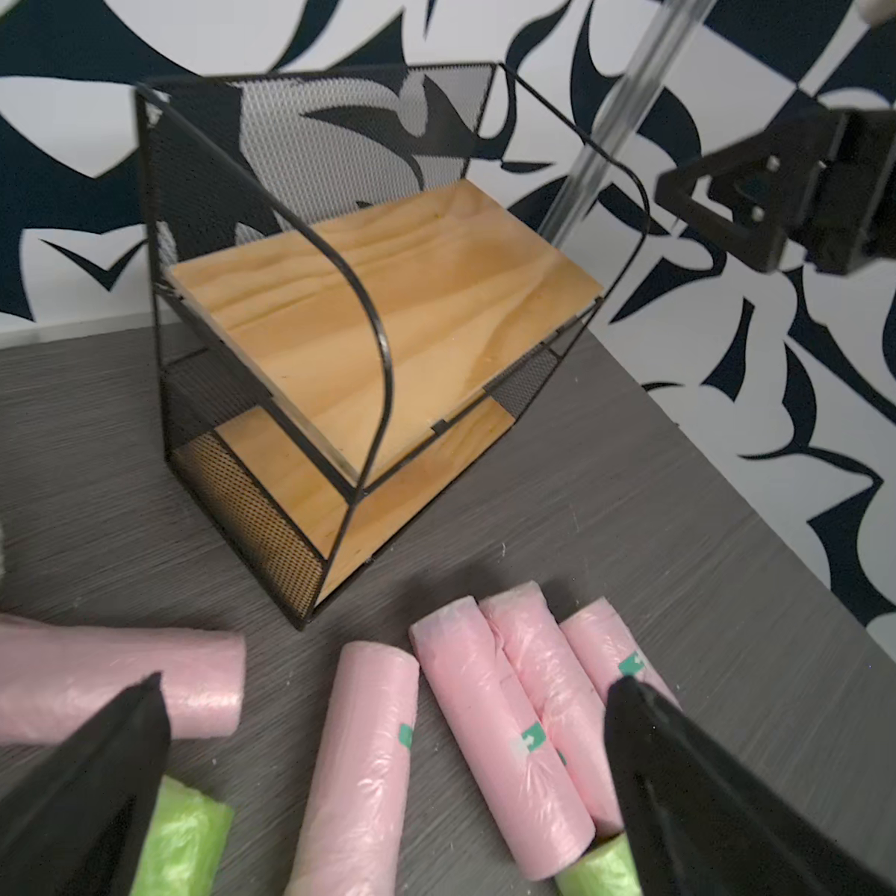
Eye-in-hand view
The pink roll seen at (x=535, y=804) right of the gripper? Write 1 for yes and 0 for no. 1
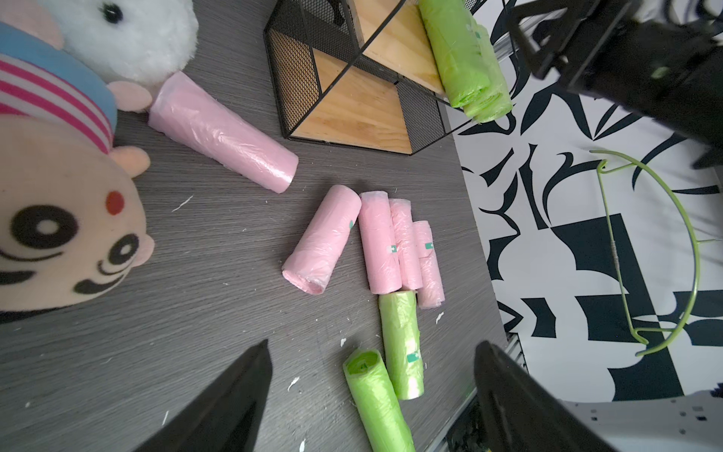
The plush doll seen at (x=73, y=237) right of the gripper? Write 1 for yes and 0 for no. 0
